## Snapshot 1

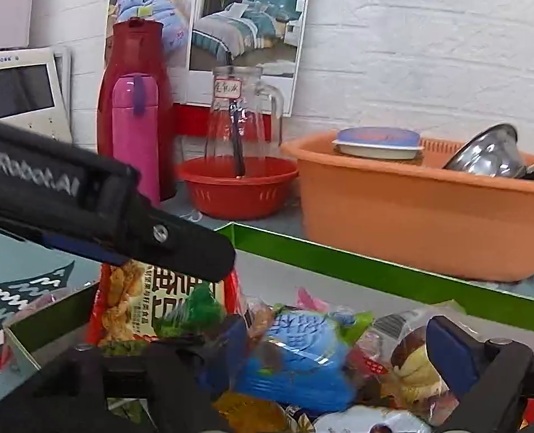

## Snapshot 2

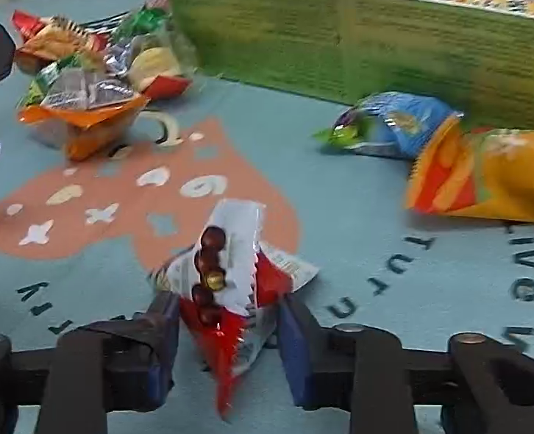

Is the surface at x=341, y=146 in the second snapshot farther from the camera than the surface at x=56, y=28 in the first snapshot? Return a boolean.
False
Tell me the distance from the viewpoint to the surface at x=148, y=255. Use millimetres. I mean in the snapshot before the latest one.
129
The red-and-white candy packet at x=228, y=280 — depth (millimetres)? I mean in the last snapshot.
129
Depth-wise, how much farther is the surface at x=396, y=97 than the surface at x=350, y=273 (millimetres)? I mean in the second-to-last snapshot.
290
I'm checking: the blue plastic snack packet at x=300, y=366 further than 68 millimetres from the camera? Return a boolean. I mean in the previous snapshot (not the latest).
True
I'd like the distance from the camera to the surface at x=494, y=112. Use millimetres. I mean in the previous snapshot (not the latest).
531
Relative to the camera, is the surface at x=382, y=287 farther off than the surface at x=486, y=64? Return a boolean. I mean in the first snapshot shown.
False
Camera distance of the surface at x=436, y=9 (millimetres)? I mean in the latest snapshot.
240
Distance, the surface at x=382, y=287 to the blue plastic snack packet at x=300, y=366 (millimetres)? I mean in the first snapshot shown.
144
